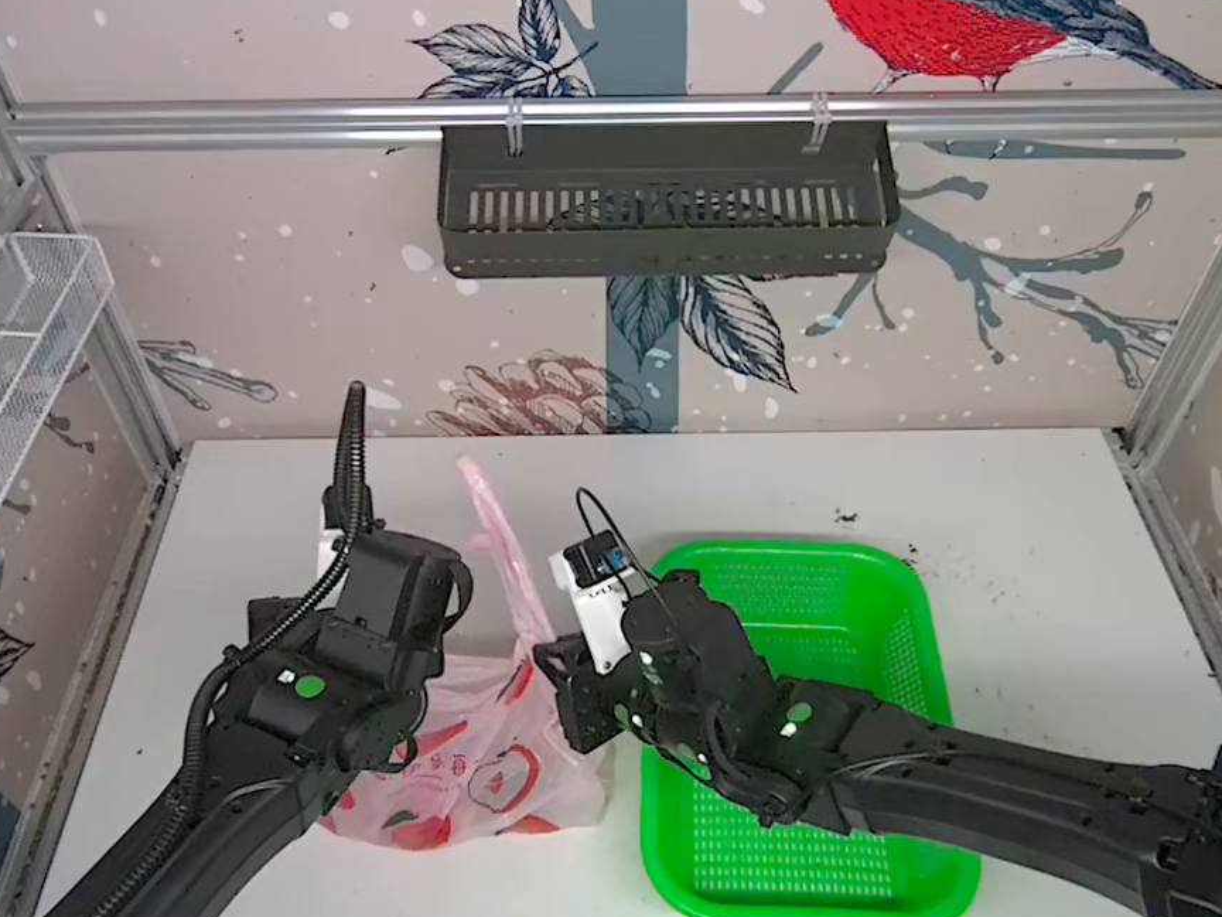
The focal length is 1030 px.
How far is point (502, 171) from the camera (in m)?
0.958
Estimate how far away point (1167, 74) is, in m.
0.959
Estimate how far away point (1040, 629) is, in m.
1.088
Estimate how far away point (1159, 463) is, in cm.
127.9
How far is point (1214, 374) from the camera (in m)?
1.173
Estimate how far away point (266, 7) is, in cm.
91.5
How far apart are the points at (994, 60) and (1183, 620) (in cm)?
60.2
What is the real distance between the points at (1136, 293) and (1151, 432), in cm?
20.3
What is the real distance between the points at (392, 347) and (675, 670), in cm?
70.9
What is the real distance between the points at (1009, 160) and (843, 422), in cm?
35.6
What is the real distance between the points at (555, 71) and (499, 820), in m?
0.687
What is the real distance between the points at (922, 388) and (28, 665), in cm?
103.0
